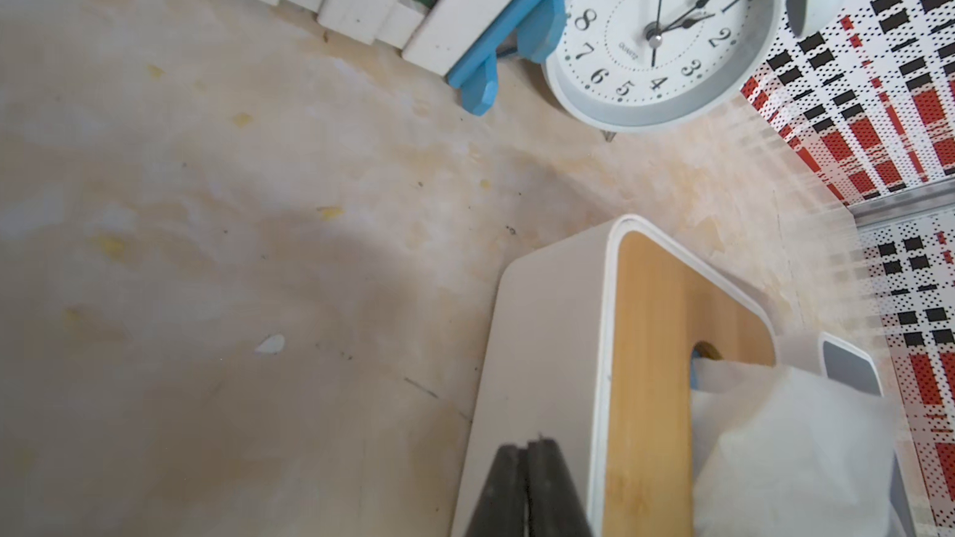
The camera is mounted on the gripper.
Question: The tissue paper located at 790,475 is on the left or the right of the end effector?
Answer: Right.

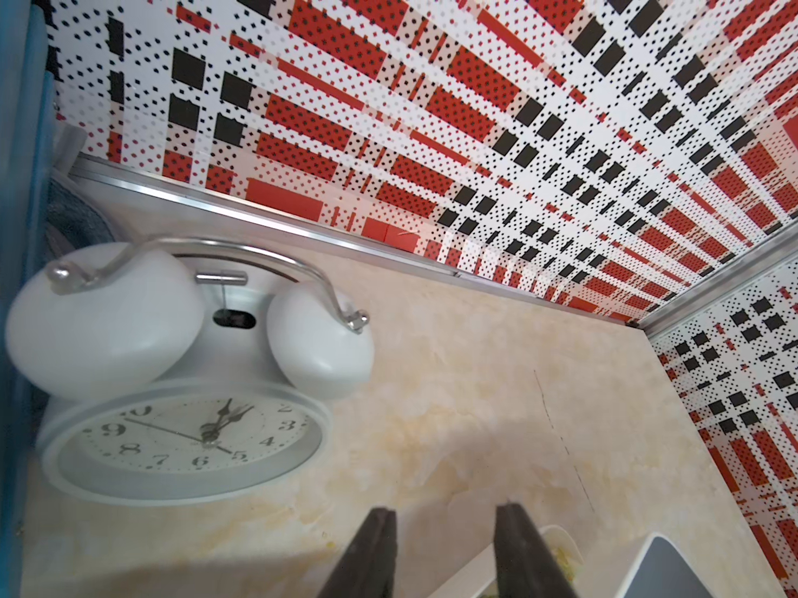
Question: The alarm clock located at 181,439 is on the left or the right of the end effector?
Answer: Left.

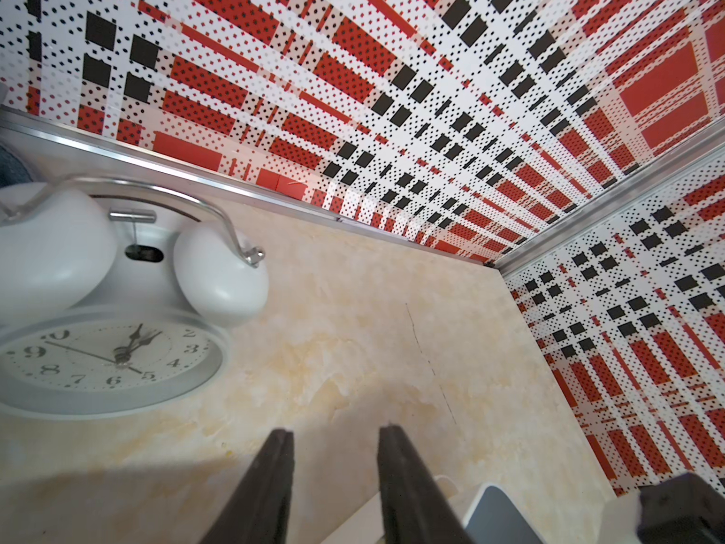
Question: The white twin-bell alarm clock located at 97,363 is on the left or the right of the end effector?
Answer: Left.

